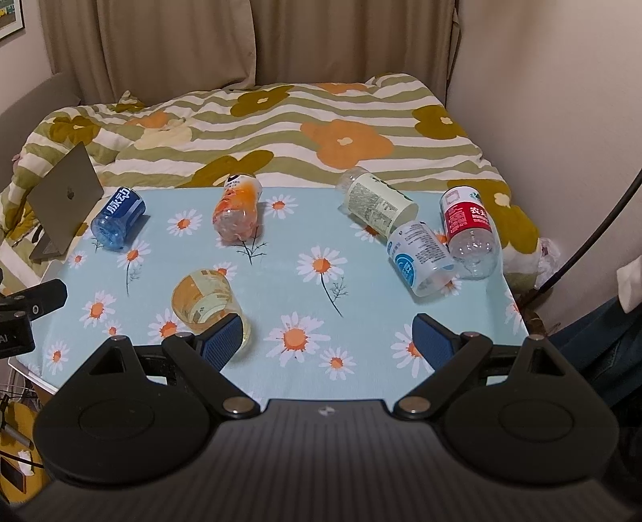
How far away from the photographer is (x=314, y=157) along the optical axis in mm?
831

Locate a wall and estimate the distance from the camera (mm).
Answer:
(562, 100), 568 mm

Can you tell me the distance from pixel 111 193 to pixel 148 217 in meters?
0.568

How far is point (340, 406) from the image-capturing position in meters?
0.057

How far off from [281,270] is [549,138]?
2.834 feet

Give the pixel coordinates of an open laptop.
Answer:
[63, 201]

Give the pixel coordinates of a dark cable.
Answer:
(597, 235)

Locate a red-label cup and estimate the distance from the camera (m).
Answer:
[469, 229], 0.346 m

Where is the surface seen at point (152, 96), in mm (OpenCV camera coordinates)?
(-995, -881, 1346)

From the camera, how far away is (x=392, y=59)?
1.321m

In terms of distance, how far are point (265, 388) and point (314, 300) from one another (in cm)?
11.7

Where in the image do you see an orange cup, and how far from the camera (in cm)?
(239, 208), 37.2 cm

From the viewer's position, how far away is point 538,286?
67.8cm

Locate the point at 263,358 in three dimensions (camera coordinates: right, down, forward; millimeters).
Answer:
(-66, 116, 301)

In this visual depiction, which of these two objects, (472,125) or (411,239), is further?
(472,125)

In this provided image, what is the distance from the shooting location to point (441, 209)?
1.380 feet

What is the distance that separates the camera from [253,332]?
32.1cm

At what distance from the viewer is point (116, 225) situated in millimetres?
369

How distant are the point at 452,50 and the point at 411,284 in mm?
1353

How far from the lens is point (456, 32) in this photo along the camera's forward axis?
1.014m

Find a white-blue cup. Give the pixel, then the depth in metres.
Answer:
(421, 257), 0.319 metres

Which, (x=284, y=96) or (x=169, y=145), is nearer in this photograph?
(x=169, y=145)
